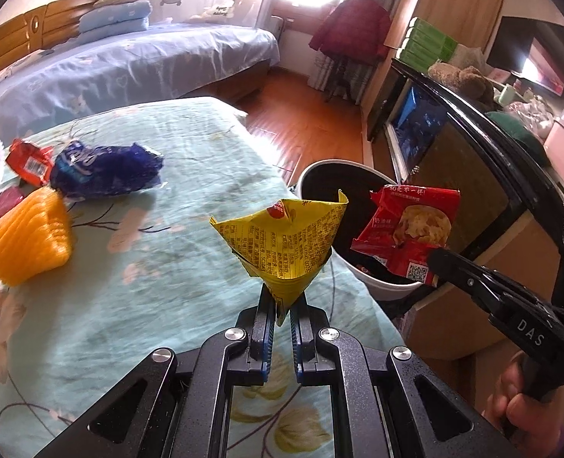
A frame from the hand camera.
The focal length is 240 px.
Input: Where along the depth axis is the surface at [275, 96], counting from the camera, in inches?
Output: 65.2
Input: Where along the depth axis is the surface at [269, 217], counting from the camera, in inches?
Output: 4.0
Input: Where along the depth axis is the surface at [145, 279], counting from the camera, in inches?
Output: 5.3
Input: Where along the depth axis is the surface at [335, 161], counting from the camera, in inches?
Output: 12.5
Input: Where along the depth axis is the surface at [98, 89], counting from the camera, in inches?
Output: 13.9
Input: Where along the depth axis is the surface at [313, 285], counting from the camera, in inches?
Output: 6.2
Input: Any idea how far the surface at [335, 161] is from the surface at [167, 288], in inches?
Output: 10.6
